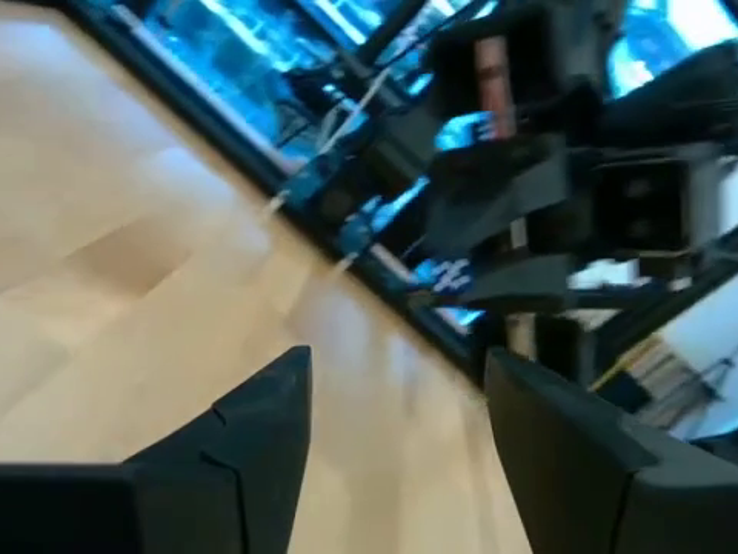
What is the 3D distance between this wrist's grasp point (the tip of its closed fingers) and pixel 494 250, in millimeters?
126

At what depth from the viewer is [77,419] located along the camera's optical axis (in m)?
0.23

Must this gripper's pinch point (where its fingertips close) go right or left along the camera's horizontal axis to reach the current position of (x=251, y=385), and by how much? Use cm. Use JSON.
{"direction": "left", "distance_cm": 2.5}

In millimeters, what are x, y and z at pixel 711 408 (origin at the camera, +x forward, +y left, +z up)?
(2659, -1794, -691)

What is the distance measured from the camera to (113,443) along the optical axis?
0.768 feet

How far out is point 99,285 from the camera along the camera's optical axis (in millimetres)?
297

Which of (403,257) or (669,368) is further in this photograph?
(669,368)

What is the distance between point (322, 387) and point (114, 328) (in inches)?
6.94

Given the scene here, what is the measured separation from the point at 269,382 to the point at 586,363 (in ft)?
0.74

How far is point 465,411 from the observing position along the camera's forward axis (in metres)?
0.61

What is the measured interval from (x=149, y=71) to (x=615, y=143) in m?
0.52

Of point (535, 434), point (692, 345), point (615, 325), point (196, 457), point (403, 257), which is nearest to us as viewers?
point (196, 457)

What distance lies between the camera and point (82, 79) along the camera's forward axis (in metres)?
0.46

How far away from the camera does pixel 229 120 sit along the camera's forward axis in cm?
63.8

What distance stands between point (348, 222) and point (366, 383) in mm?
235

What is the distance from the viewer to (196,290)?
36.8 cm

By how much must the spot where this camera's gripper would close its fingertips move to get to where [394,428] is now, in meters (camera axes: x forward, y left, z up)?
(0.340, -0.017, -0.117)

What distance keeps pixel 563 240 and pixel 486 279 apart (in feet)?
0.20

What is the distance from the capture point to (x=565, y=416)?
0.246ft

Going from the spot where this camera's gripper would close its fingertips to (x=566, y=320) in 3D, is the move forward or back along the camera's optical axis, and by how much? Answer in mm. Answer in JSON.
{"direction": "forward", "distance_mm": 149}

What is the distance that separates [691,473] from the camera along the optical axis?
0.06m

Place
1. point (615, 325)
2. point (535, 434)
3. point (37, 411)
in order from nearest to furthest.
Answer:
point (535, 434), point (37, 411), point (615, 325)

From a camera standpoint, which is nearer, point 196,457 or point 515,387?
point 196,457

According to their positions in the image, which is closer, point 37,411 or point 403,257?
point 37,411

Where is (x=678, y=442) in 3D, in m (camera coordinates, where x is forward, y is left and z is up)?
(0.067, -0.041, -0.022)

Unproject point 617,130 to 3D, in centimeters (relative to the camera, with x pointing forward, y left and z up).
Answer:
(25.1, -12.2, 7.3)

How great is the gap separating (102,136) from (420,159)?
1.055 feet
